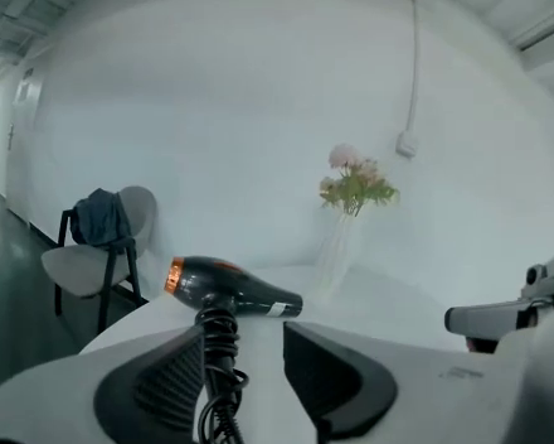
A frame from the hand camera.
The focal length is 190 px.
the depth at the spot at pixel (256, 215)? 34.1 inches
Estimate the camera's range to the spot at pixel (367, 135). 31.3 inches
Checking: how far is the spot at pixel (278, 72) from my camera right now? 30.1 inches
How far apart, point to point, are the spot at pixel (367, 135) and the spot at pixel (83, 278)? 53.4 inches
